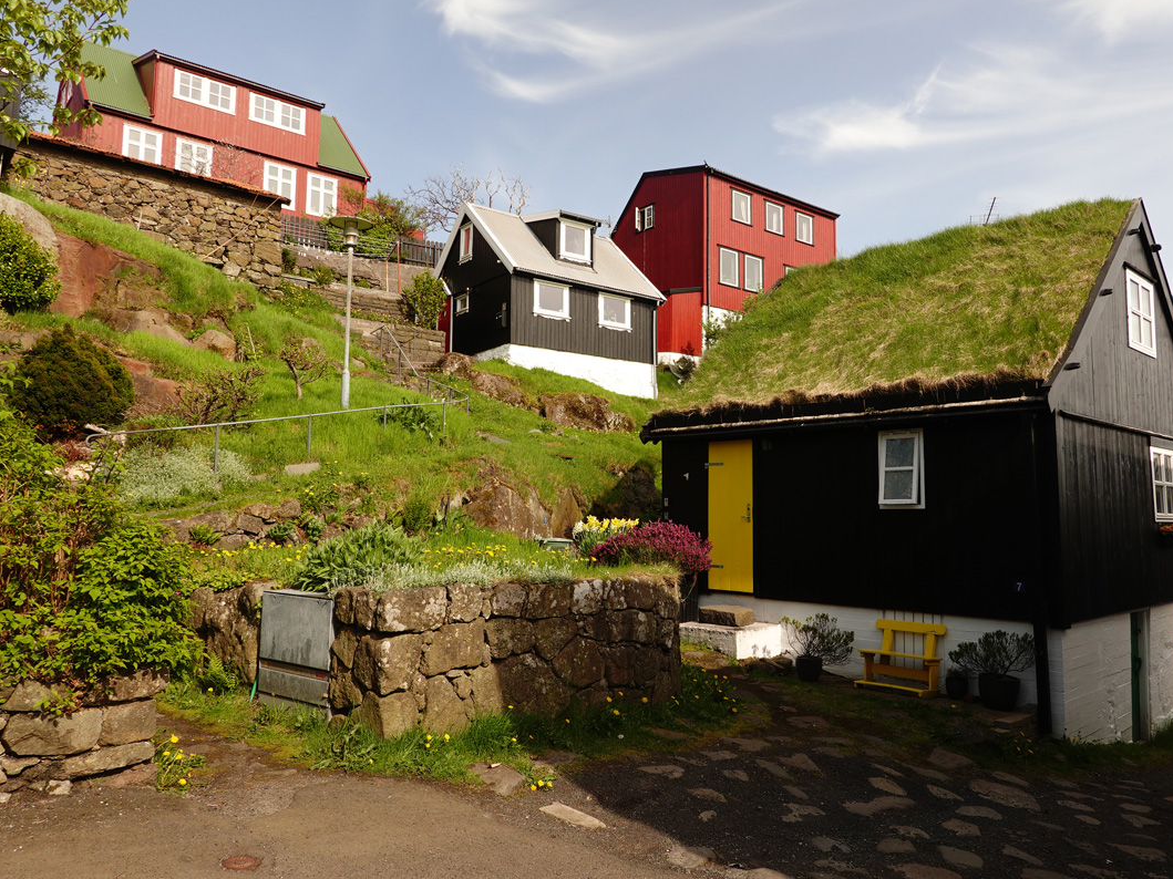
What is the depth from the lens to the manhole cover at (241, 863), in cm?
523.4
